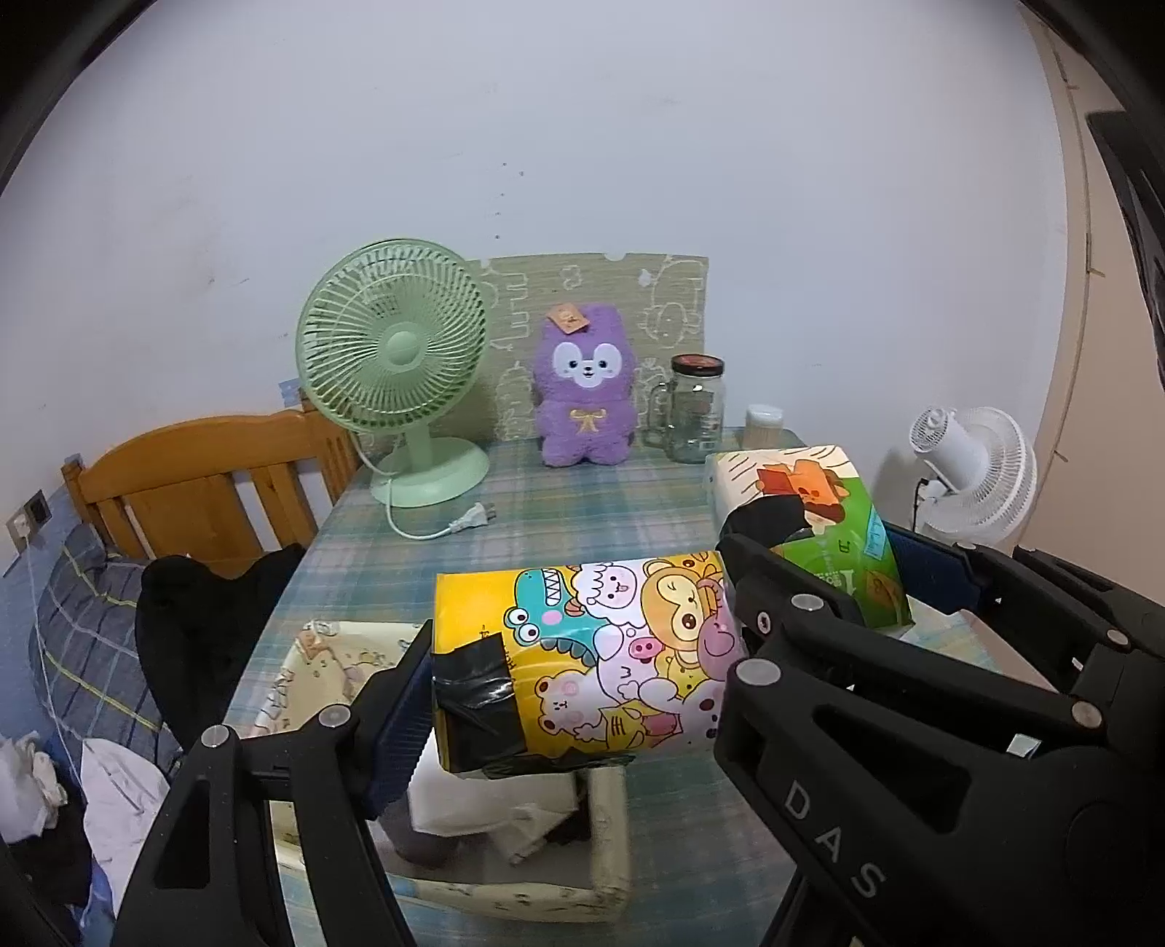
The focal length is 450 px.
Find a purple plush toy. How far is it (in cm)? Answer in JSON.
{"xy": [583, 398], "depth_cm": 56.7}
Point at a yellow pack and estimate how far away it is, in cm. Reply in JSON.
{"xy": [583, 663], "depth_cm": 9.6}
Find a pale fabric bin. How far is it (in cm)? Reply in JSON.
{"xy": [612, 838], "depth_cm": 14.5}
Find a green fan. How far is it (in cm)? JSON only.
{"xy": [397, 365], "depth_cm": 40.4}
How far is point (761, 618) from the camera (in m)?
0.092
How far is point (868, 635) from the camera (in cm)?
6.6
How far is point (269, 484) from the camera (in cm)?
65.0
